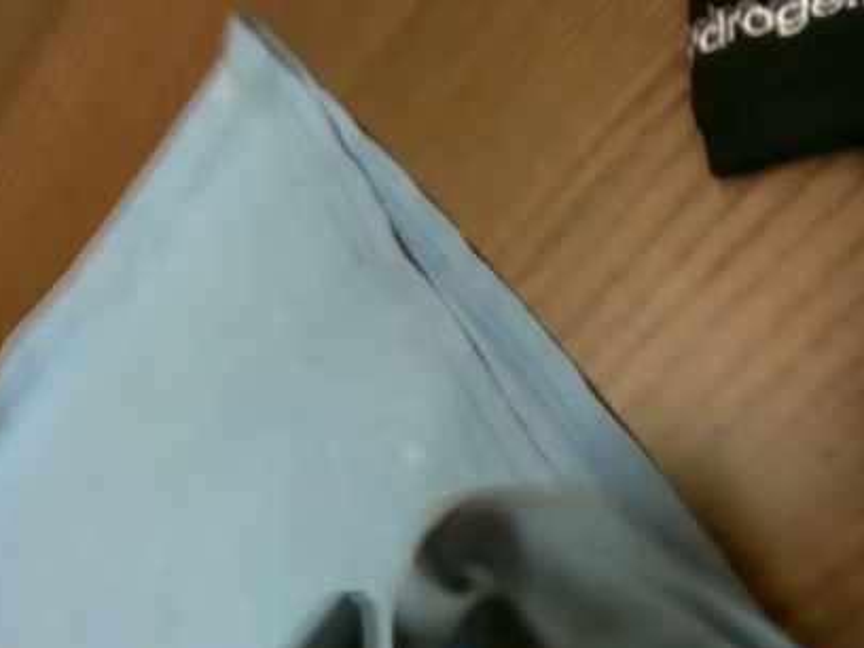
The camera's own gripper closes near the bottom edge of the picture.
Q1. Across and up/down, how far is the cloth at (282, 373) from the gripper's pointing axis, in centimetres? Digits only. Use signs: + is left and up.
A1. (5.1, -3.1)

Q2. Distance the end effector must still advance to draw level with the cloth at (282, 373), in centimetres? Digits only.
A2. 15.6

